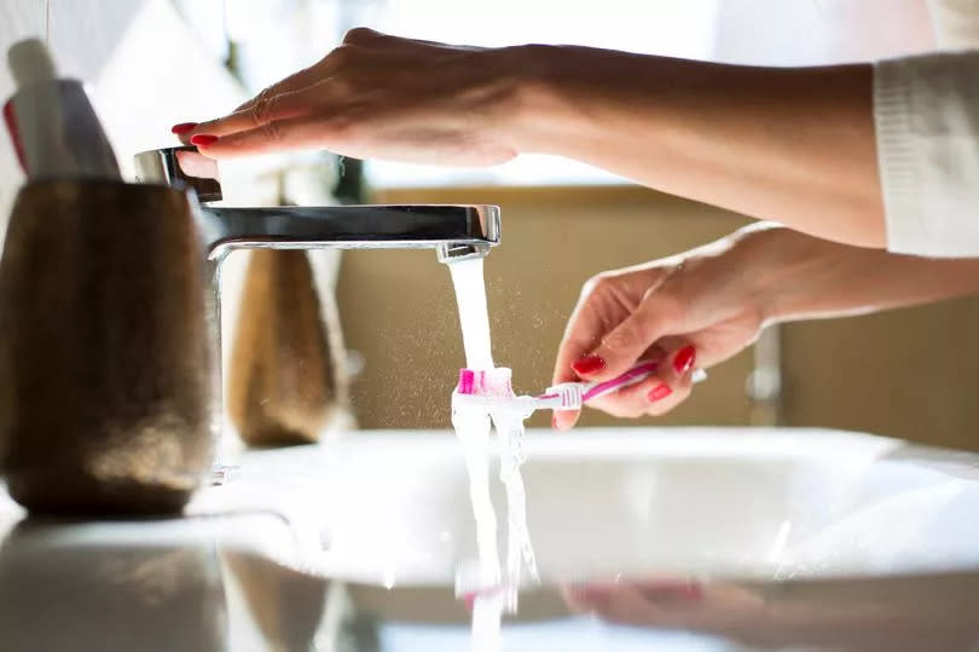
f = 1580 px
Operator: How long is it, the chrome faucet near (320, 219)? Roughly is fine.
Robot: In real life, the chrome faucet near (320, 219) is about 17 cm long.
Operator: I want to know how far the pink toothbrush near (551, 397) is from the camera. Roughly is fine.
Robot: The distance from the camera to the pink toothbrush near (551, 397) is 85 cm.
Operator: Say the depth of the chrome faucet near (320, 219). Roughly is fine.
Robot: In this image, the depth of the chrome faucet near (320, 219) is roughly 76 cm.
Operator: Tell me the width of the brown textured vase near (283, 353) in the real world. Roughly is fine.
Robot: The real-world width of the brown textured vase near (283, 353) is close to 7 cm.
